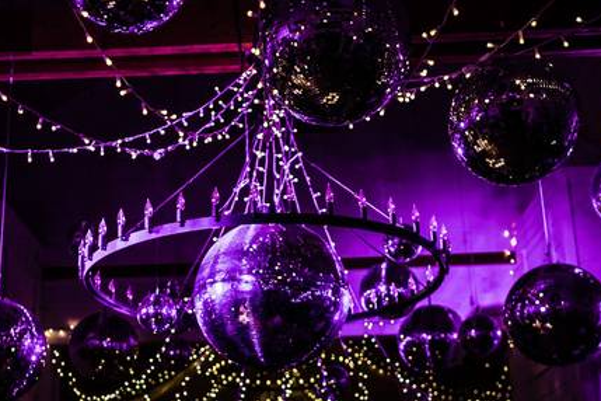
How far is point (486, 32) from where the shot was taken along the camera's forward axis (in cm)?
534

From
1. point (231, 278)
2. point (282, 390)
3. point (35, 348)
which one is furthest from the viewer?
point (282, 390)

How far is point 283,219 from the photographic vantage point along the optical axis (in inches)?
99.7

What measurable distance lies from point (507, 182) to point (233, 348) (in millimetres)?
1054

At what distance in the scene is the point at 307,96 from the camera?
2372 millimetres

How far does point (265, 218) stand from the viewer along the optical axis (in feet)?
8.29

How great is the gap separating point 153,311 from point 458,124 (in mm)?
2543

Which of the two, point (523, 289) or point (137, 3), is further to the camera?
point (523, 289)

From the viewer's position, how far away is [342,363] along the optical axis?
8863 millimetres

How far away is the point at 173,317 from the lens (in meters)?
4.78

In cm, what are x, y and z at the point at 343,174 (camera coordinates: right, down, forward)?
(44, -25, 905)

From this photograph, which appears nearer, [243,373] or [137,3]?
[137,3]

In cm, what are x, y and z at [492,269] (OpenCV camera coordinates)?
(203, 74, 934)

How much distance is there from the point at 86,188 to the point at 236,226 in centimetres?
648

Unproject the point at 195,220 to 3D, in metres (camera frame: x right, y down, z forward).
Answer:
(-0.36, 0.07, 2.98)

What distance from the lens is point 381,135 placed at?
351 inches

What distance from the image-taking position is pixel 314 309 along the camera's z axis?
237 cm

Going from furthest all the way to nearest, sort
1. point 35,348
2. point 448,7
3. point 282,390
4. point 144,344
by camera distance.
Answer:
point 282,390
point 144,344
point 448,7
point 35,348

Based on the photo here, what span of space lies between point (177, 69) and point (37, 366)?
8.66 feet

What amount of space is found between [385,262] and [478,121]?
2.44 metres

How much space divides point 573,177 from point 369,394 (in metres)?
3.86

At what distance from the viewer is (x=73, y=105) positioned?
27.4 ft

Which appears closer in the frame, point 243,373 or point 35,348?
point 35,348
